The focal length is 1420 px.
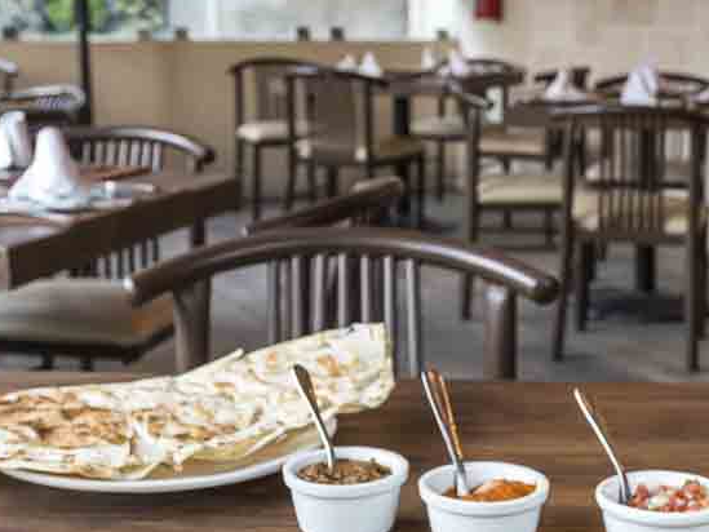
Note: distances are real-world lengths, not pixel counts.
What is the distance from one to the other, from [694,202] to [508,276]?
291cm

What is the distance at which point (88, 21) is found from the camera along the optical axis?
8137mm

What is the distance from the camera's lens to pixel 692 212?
4573mm

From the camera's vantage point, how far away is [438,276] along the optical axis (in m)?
6.26

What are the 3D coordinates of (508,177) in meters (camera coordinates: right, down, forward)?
(0.60, -0.35, 5.60)

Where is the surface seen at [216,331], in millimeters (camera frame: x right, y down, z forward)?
(-503, 238, 5182)

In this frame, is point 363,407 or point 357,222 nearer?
point 363,407

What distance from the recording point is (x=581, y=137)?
16.7 feet

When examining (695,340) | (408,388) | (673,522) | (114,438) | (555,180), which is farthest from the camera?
(555,180)

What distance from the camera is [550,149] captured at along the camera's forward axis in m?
6.40

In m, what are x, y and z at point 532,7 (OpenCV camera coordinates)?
(1.02, -1.47, 8.21)

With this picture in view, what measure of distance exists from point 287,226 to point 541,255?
15.2 feet

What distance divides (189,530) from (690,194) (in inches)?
142

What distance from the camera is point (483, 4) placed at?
846 centimetres

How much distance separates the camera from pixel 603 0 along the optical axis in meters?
7.70

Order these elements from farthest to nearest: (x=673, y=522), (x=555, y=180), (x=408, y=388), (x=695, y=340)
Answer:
(x=555, y=180), (x=695, y=340), (x=408, y=388), (x=673, y=522)

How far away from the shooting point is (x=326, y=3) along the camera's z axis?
29.9 ft

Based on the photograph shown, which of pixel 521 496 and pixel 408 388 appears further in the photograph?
pixel 408 388

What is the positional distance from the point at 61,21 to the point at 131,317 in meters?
5.97

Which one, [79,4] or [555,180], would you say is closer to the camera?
[555,180]

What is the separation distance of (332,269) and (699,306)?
281 cm

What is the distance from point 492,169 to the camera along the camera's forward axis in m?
7.92

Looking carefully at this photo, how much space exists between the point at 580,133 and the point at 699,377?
38.5 inches
